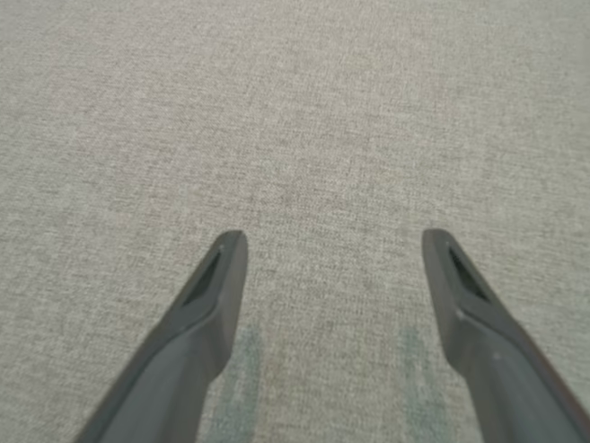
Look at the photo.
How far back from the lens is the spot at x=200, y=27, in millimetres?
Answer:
Roughly 233 millimetres.
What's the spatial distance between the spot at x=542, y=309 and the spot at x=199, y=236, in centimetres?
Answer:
Roughly 11.3 centimetres.
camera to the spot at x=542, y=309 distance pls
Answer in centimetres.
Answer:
Roughly 13.0 centimetres.
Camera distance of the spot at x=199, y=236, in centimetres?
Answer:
Roughly 15.2 centimetres.
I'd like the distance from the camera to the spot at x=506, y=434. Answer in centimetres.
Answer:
Roughly 6.1 centimetres.
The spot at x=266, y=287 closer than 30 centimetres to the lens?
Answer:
Yes.
